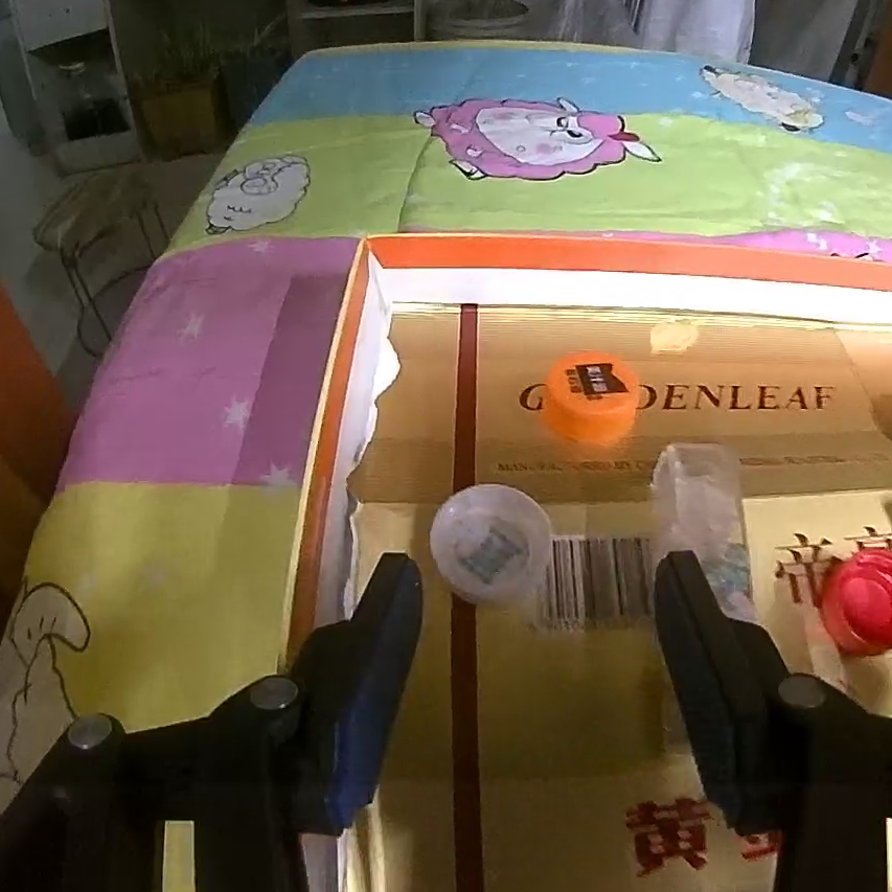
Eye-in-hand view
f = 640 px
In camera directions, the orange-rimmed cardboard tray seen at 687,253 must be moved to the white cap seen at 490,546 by 65 millimeters left, 90 millimeters down and 63 millimeters back.
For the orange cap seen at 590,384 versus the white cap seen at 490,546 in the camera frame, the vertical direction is up.
